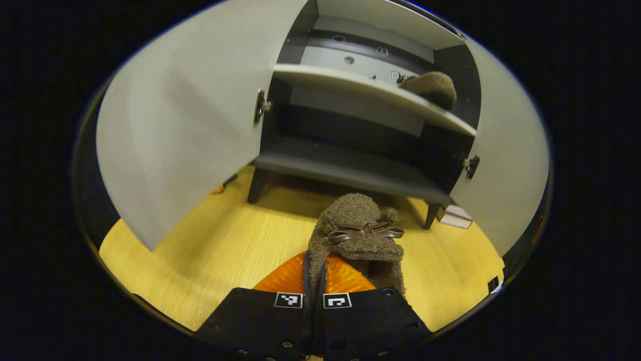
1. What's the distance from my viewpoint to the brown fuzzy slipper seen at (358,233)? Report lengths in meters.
0.123 m
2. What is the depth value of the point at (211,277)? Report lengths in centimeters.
15.5 cm
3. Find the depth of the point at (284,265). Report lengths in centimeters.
10.7 cm
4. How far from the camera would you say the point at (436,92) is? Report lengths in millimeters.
203 mm
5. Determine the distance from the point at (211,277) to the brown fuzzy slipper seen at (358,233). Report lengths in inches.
8.7 in
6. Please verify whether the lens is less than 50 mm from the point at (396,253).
no
